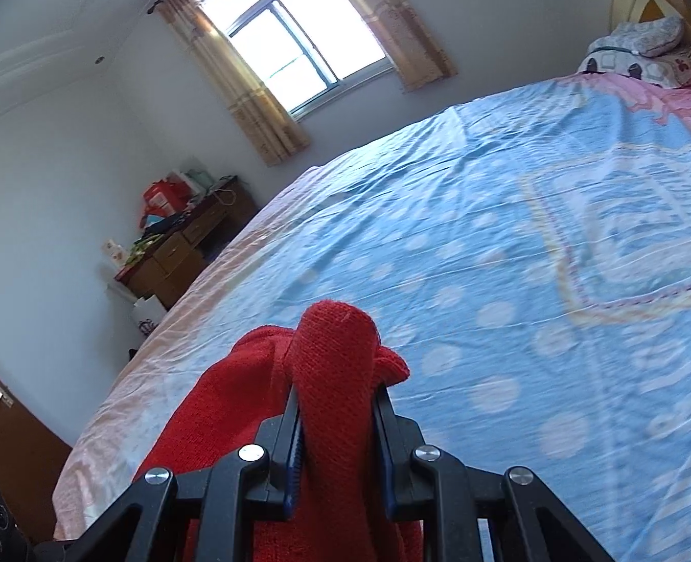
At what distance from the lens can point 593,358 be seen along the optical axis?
0.501ft

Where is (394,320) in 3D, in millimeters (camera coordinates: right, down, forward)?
(45, 37, 288)

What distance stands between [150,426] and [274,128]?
2165 millimetres

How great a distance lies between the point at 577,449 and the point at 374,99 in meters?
2.19

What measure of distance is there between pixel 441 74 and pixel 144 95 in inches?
100.14

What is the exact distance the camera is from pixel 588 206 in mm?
255

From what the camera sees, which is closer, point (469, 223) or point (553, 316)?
point (553, 316)

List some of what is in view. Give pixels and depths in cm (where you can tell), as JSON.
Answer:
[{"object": "window", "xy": [302, 46]}, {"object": "wooden desk", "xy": [179, 255], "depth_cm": 185.2}, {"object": "red garment", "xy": [332, 347], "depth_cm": 9.9}, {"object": "bed", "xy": [511, 276], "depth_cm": 24.8}]

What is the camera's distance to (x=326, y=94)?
195.3 cm

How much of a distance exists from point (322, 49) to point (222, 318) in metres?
2.10

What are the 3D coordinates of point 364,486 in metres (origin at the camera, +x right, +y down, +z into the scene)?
(0.006, 0.061, 0.079)

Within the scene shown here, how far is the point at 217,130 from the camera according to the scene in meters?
2.26

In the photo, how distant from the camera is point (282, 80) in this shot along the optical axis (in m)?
1.97

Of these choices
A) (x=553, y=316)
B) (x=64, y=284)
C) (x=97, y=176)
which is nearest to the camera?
(x=553, y=316)

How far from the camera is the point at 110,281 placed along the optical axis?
184.3 cm

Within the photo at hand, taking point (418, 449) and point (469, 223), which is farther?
point (469, 223)

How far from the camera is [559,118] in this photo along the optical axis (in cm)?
47.3

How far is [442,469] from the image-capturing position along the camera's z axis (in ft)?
0.21
